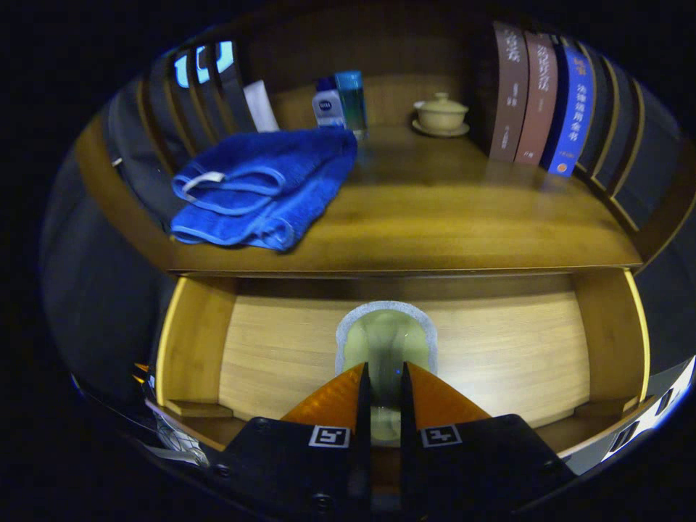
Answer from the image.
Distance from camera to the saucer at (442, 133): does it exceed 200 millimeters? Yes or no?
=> yes
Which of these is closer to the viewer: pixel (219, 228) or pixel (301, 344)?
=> pixel (219, 228)
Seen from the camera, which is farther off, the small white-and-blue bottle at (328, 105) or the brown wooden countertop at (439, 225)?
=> small white-and-blue bottle
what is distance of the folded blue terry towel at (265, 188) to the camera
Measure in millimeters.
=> 191
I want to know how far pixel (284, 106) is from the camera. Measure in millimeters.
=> 348
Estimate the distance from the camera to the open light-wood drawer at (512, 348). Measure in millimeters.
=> 205
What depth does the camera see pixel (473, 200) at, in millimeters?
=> 193
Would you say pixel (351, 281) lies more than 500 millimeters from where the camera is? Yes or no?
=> no
